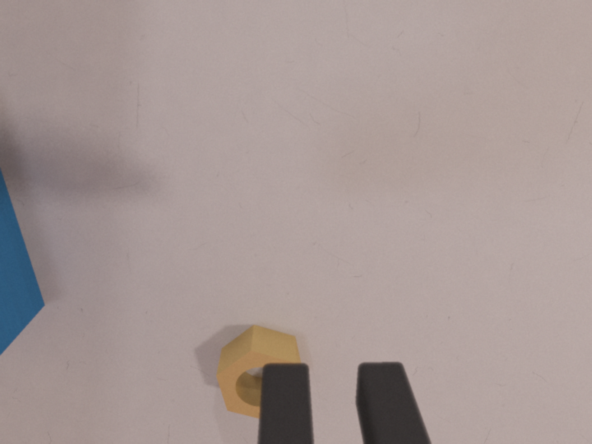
[request] How far off is the nut at pixel (248, 356) from whoever took this picture?
[reply] approximately 207 millimetres
[request] I want to know how far the nut at pixel (248, 356) is from the surface at (280, 336).
[reply] approximately 22 millimetres
[request] Is distance camera to the surface at (283, 283) smaller than 290 millimetres? (yes/no)
[reply] yes
[request] distance from camera to the surface at (280, 336)?
[reply] approximately 223 millimetres
